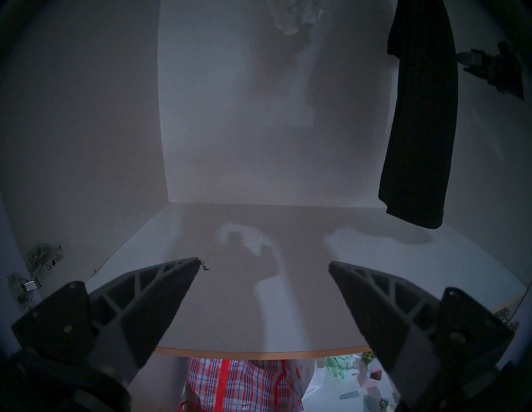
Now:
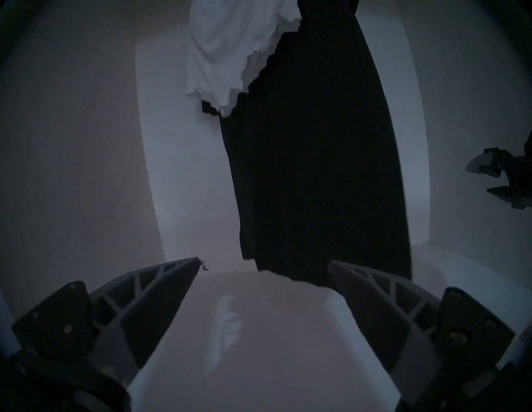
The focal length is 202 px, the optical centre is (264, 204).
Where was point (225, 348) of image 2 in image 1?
[230, 264]
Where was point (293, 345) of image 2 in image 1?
[295, 268]
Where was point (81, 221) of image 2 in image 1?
[93, 120]
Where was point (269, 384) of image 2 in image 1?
[274, 297]
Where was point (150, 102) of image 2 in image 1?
[173, 14]
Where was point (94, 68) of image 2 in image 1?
out of view
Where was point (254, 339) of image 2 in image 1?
[258, 259]
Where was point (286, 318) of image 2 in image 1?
[287, 246]
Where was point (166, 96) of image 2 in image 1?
[192, 10]
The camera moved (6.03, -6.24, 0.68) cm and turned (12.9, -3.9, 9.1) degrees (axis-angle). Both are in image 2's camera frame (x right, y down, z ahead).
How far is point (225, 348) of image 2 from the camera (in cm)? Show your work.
In image 1: (230, 264)
Lens distortion: too large to triangulate
Depth by eye ~ 35.8 cm
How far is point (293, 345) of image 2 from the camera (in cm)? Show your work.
In image 1: (295, 268)
Lens distortion: too large to triangulate
Depth by eye ~ 34.7 cm
